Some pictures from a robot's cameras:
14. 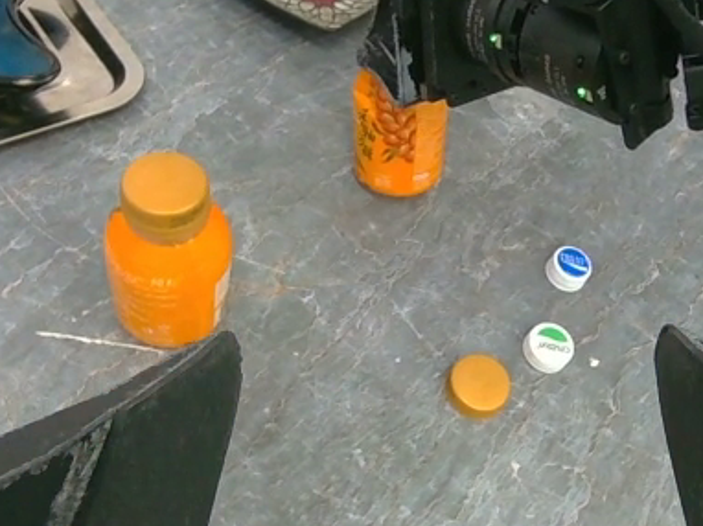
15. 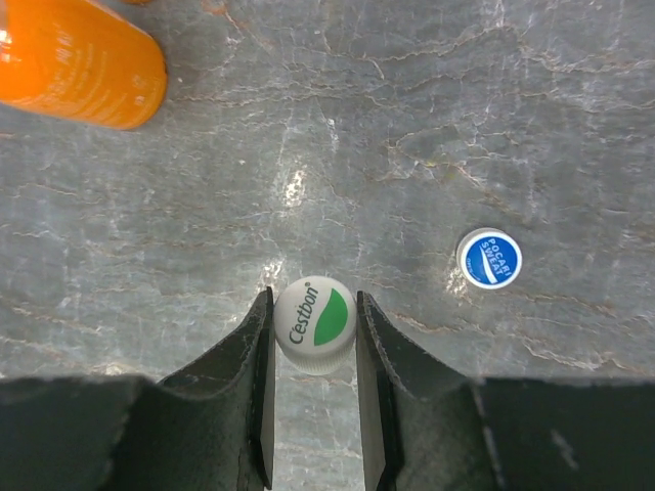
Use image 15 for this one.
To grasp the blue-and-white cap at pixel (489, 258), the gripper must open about 3.1 cm.
